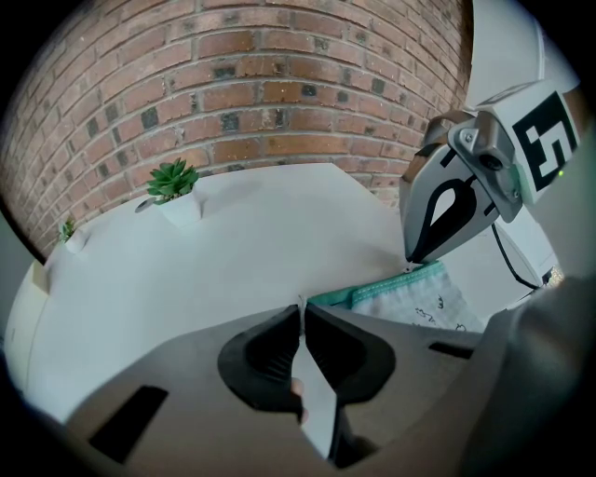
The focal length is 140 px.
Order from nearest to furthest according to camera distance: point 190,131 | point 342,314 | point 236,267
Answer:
point 342,314
point 236,267
point 190,131

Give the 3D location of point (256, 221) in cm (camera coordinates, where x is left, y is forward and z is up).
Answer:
(5.8, 18.8, 2.3)

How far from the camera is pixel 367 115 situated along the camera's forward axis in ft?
0.95

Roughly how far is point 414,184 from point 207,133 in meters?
0.38

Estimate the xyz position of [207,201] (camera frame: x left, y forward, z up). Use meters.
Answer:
(0.163, 0.220, 0.064)

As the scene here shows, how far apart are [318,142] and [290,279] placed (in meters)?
0.35

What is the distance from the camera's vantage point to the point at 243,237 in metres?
0.17

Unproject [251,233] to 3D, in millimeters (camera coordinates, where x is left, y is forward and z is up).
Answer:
(59, 172, 5)

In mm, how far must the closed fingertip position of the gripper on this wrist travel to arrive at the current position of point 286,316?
27

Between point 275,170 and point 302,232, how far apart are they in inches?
8.42

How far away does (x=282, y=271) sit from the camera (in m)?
0.14

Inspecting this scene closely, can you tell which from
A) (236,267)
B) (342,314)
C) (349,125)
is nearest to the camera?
(342,314)

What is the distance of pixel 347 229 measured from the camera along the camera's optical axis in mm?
182

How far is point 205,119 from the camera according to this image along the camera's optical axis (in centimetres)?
21.1

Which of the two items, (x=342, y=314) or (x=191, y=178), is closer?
(x=342, y=314)

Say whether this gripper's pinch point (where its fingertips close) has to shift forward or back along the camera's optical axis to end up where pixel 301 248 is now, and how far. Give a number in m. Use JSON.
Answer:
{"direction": "forward", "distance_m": 0.049}

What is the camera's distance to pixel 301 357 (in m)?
0.09

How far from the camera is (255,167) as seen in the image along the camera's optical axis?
1.074 feet

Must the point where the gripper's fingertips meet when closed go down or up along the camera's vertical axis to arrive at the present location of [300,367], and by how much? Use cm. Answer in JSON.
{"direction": "down", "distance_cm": 4.1}

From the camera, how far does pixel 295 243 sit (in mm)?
164

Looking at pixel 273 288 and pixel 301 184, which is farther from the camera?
pixel 301 184

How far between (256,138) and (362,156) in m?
0.32

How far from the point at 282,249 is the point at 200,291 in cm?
9.6

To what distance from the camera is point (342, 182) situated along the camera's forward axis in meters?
0.28

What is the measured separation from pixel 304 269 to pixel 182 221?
0.18 m

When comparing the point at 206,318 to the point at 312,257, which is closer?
the point at 206,318

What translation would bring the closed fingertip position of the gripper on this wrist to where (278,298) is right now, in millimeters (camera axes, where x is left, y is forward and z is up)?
(26, 9, -1)
